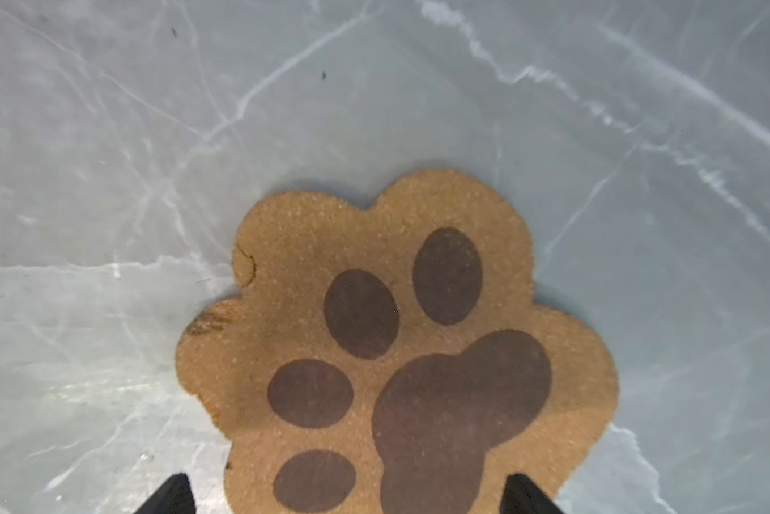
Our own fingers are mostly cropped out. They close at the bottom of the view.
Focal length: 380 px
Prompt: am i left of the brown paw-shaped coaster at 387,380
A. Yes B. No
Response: A. Yes

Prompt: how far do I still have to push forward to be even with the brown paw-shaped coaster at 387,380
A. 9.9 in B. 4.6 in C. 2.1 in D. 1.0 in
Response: D. 1.0 in

